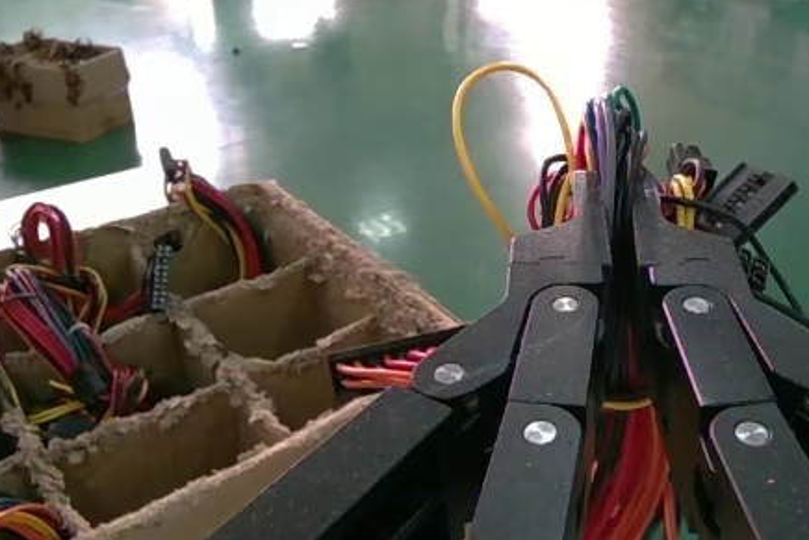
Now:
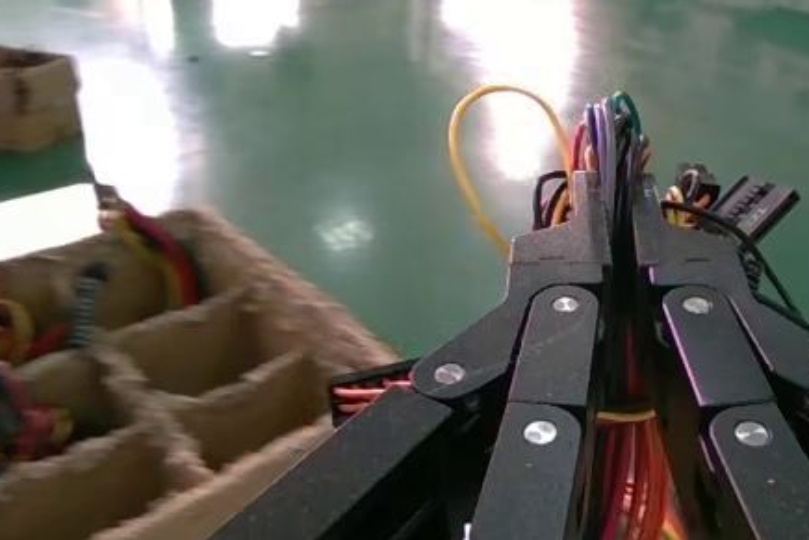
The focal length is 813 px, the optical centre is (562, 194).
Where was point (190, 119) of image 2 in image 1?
[232, 111]
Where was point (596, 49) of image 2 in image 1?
[631, 39]
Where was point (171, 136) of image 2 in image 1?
[214, 127]
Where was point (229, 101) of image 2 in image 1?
[271, 92]
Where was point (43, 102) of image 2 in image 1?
[94, 94]
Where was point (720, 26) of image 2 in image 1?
[757, 16]
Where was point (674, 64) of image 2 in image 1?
[711, 53]
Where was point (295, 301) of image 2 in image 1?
[362, 270]
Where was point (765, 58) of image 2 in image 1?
[803, 47]
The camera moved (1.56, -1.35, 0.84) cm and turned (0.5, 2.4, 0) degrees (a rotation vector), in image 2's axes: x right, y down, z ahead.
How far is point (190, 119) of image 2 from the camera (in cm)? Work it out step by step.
In image 1: (232, 111)
Lens distortion: small
Without the rotation = (232, 111) rotated by (-0.5, -2.4, 0) degrees = (192, 117)
Disparity in x = 192 - 190 = 2 px, too small to triangulate
Depth ~ 333.7 cm
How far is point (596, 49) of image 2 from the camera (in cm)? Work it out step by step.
In image 1: (631, 39)
Lens distortion: small
Without the rotation = (631, 39) rotated by (-0.5, -2.4, 0) degrees = (597, 47)
Disparity in y = 47 - 49 = -2 px, too small to triangulate
Depth ~ 472.7 cm
